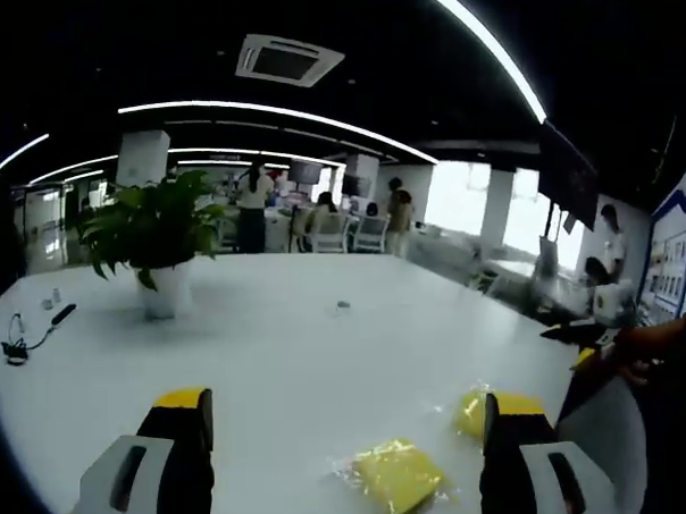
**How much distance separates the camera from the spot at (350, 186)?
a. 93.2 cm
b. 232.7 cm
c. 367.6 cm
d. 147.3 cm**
c

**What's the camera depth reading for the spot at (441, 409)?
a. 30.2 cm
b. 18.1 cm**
a

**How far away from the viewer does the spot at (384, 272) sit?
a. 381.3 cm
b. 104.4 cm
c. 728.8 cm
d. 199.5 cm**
b

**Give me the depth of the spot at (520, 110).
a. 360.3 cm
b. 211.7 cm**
b

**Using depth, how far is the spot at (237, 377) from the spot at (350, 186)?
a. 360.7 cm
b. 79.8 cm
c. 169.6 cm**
a

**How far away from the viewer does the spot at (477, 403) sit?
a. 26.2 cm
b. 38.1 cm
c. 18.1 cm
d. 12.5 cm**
a

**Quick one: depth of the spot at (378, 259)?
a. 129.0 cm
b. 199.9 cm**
a

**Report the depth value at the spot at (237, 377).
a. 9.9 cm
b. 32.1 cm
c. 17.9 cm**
b

